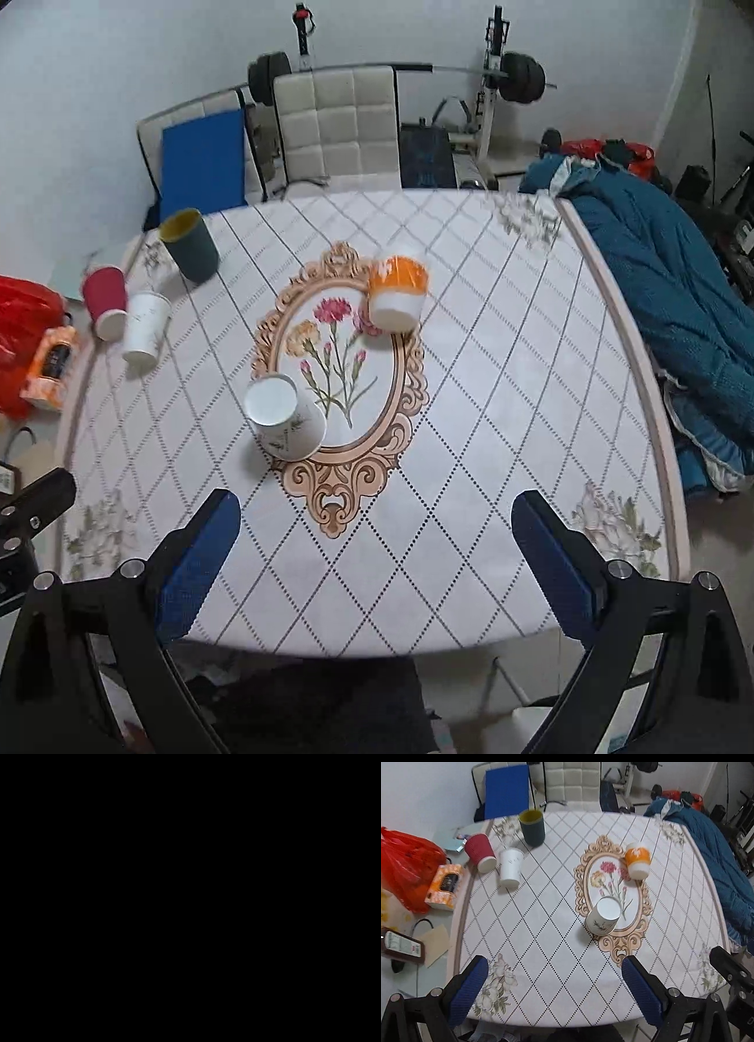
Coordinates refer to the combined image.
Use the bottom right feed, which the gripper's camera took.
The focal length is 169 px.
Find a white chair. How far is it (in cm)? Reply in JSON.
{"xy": [571, 779], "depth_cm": 94.9}
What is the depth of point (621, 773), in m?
1.597
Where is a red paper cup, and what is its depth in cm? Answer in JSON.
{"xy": [479, 852], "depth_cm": 44.7}
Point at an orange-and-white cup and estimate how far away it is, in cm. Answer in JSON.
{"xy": [637, 860], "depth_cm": 40.5}
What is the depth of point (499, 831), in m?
0.568
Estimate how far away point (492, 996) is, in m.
0.349
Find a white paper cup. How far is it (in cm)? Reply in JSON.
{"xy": [511, 867], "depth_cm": 42.2}
